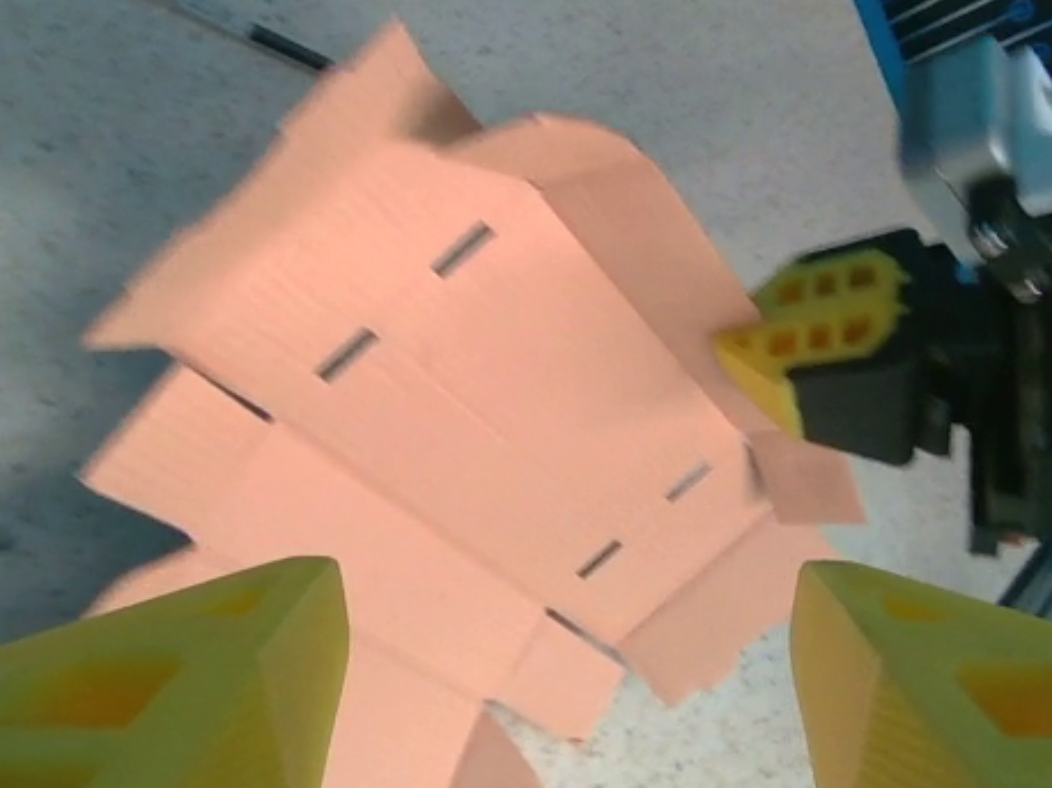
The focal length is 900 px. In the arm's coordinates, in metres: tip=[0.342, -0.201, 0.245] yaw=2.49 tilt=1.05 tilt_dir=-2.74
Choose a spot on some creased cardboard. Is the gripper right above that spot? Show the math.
Creased cardboard: at (442, 322)
Going straight down, the gripper lands at: (51, 618)
Gap right in the picture ≈ 0.069 m
Gap up in the picture ≈ 0.083 m
Picture right, in the arm's axes = (cos(yaw), sin(yaw)) = (cos(2.49), sin(2.49)) = (-0.795, 0.606)
Picture up, in the arm's axes = (-sin(yaw), cos(yaw)) = (-0.606, -0.795)
Move = gap right × picture right + gap up × picture up = 0.069 × (-0.795, 0.606) + 0.083 × (-0.606, -0.795) = (-0.105, -0.024) m
New position = tip + move = (0.342, -0.201) + (-0.105, -0.024) = (0.237, -0.225) m
Length of the move = √((-0.105)² + (-0.024)²) = 0.108 m
Lined up (within 0.02 m)? 0.108 ≥ 0.02, so no
